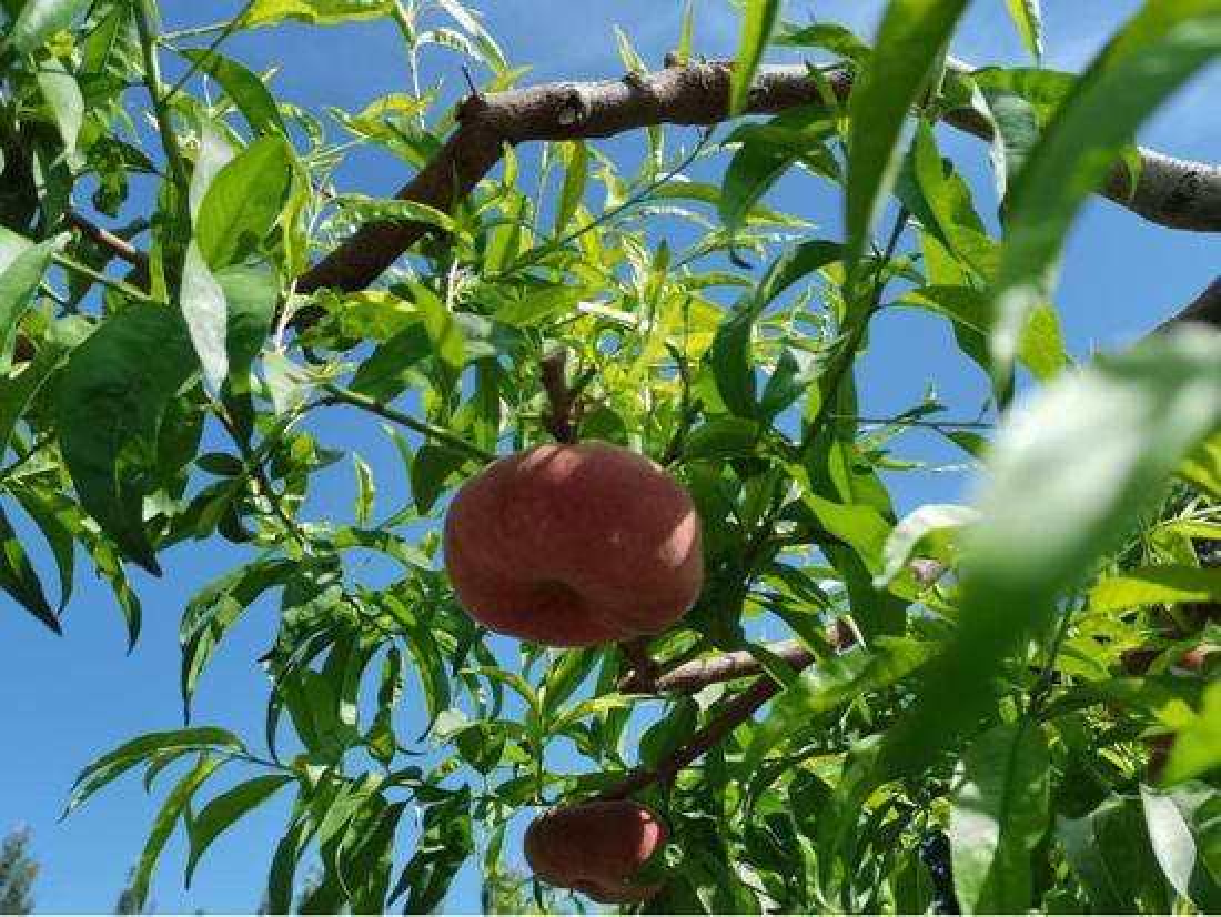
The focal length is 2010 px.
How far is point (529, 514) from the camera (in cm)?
58.2
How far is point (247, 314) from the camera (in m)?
0.546
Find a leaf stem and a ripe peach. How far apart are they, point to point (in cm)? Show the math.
Leaf stem: at (402, 420), depth ~ 60.8 cm
Ripe peach: at (573, 547), depth ~ 58.0 cm
Gap in the image plane ~ 6.4 cm
Depth gap = 60.8 - 58.0 = 2.8 cm
Straight-line distance = sqrt(gap in the image plane**2 + depth gap**2) = sqrt(6.4**2 + 2.8**2) = 7.0 cm
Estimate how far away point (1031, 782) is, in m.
0.553
